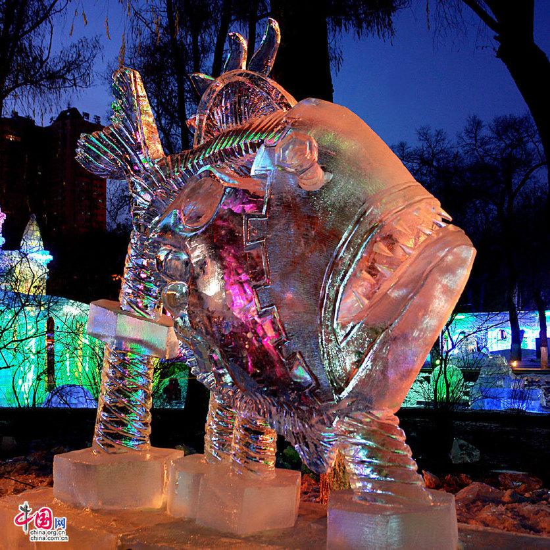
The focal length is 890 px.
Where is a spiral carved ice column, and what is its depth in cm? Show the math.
Pixel: (129, 364)
Edges: (116, 452), (143, 233)
Size in pixels = √((143 - 116)² + (452 - 233)²) = 221 px
Actual size ≈ 109.4 cm
Depth = focal length × actual size / size in pixels = 890 × 109.4 / 221 = 440.6 cm
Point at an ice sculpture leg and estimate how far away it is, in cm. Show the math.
Pixel: (120, 418)
Edges: (108, 507), (136, 316)
Size in pixels = √((136 - 108)² + (507 - 316)²) = 193 px
Actual size ≈ 94.6 cm
Depth = focal length × actual size / size in pixels = 890 × 94.6 / 193 = 436.2 cm
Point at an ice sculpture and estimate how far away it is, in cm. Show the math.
Pixel: (288, 266)
Edges: (193, 75), (410, 500)
Size in pixels = √((410 - 193)² + (500 - 75)²) = 477 px
Actual size ≈ 195.3 cm
Depth = focal length × actual size / size in pixels = 890 × 195.3 / 477 = 364.4 cm
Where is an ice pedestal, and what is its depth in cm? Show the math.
Pixel: (232, 497)
Edges: (166, 487), (297, 506)
Size in pixels = √((297 - 166)² + (506 - 487)²) = 132 px
Actual size ≈ 58.2 cm
Depth = focal length × actual size / size in pixels = 890 × 58.2 / 132 = 392.4 cm
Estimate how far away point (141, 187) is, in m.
4.317
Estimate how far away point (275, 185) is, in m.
3.609
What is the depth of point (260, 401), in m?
3.800
